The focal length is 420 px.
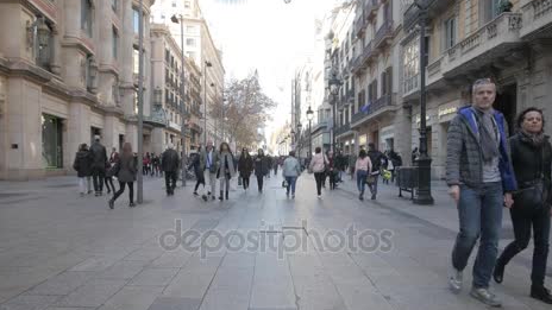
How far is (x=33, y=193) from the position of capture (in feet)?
47.7

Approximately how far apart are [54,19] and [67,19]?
1.47m

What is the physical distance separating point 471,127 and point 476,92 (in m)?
0.35

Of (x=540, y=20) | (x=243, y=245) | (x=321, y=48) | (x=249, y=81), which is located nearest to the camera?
(x=243, y=245)

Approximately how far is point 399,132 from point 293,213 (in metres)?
20.9

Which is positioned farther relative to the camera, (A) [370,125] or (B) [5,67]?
(A) [370,125]

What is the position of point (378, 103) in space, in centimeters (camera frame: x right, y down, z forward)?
(775, -384, 3205)

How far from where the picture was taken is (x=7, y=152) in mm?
20494

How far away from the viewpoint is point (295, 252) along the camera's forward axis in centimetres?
551

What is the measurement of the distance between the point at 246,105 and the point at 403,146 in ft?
81.3

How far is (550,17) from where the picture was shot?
511 inches

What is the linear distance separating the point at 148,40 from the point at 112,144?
19.4m

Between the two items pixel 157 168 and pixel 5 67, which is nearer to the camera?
pixel 5 67

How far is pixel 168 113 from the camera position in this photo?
183 ft

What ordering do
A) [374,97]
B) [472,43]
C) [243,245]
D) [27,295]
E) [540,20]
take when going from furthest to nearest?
[374,97] → [472,43] → [540,20] → [243,245] → [27,295]

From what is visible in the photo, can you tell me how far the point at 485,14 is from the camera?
1850cm

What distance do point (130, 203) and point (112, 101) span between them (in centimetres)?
2517

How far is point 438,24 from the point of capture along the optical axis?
23319 mm

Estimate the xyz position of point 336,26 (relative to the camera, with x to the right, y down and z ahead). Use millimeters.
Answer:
(7688, -16407, 54725)

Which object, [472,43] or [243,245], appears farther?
[472,43]

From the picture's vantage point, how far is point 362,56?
1450 inches

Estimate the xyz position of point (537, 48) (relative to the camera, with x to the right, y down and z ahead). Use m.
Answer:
(8.95, -3.66, 14.65)

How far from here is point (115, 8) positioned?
3609 cm
